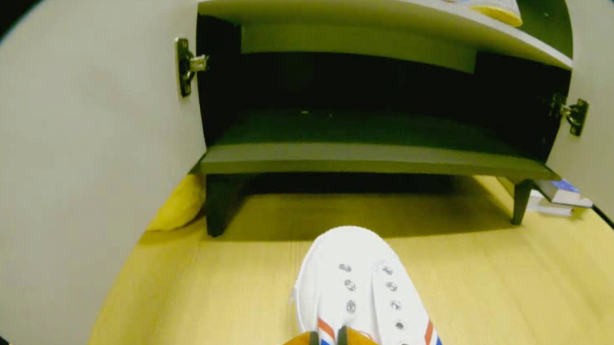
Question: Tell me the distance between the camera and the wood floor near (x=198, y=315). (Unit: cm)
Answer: 18 centimetres

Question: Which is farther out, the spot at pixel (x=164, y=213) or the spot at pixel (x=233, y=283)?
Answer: the spot at pixel (x=164, y=213)

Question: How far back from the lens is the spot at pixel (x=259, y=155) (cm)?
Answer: 22 centimetres

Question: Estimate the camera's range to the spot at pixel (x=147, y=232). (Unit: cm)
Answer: 28 centimetres

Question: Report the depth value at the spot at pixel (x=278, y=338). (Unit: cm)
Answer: 16 centimetres

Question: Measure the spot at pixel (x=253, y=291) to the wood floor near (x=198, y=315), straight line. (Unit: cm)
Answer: 6 centimetres

